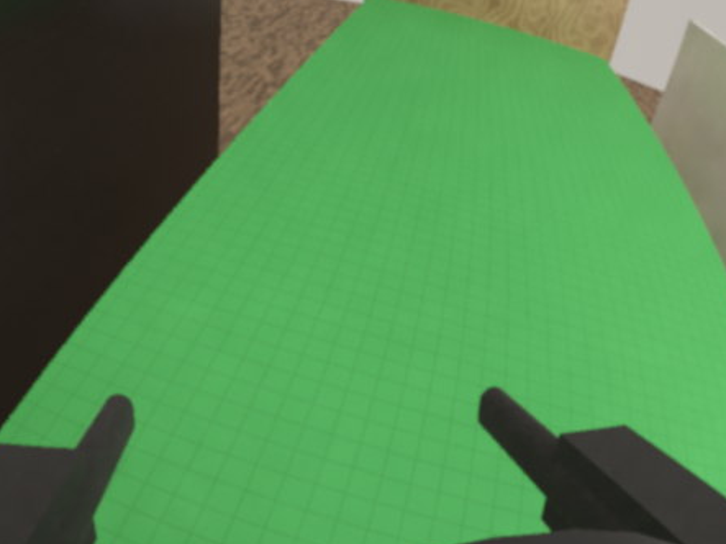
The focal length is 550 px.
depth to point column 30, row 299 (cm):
73.3
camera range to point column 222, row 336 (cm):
31.5
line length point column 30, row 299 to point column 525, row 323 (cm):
72.1
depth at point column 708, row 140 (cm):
83.7
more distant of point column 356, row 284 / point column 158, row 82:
point column 158, row 82
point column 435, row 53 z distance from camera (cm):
79.9
